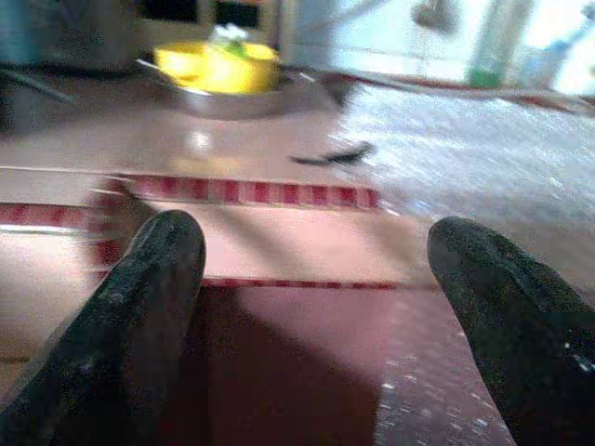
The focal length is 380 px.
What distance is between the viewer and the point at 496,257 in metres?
0.079

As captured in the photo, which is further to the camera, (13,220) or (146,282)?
(13,220)

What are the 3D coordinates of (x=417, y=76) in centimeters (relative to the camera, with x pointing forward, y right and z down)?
(75.3, 23.3, -28.8)

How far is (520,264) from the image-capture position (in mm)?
76

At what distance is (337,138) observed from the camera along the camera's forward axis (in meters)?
0.331

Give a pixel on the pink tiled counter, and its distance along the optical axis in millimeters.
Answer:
(269,246), 268 millimeters

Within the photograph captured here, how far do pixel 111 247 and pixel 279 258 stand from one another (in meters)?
0.111

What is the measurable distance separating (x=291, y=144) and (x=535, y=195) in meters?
0.192

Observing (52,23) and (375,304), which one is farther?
(52,23)

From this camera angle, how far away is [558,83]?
0.761 metres

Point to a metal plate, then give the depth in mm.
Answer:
[233,97], 364 mm

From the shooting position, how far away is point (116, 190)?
235mm

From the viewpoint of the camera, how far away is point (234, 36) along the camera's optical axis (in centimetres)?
34.7

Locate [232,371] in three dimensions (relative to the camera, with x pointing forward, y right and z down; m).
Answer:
(0.405, -0.074, 0.162)

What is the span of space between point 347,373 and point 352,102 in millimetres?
259

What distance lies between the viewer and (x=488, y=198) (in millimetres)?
258

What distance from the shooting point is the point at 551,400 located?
0.061 m

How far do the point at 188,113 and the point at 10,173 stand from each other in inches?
6.92

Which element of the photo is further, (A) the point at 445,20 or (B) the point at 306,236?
(A) the point at 445,20
